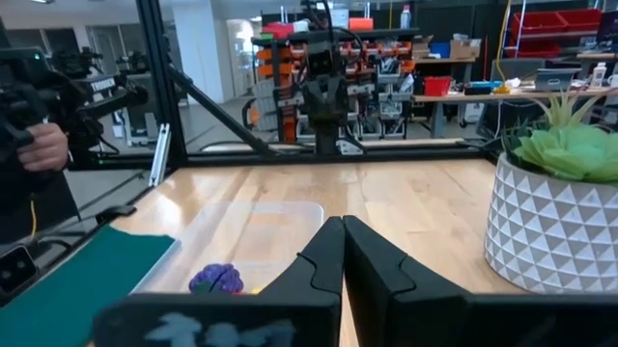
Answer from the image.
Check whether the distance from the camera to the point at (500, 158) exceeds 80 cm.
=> nope
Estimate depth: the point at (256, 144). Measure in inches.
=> Around 28.7 in.
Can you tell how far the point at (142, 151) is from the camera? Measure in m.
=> Approximately 0.800 m.
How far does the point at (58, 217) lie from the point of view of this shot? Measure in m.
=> 2.179 m, roughly.
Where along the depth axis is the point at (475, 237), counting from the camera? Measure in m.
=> 0.420 m, roughly.
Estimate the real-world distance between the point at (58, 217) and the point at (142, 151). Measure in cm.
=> Looks like 195.8 cm.
